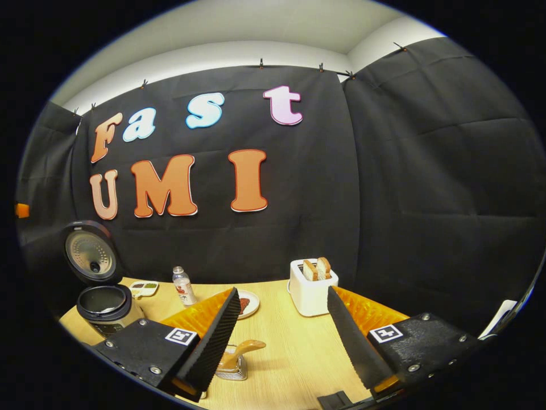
Locate a small palette-like dish with one point. Answer "absent" if you can't see it.

(144,288)

Depth estimate for point (270,315), please. (in mm)

It's about 513 millimetres away.

how far point (397,288) from the small bottle at pixel (181,285)
(in mm)
Answer "absent" if you can't see it.

~902 millimetres

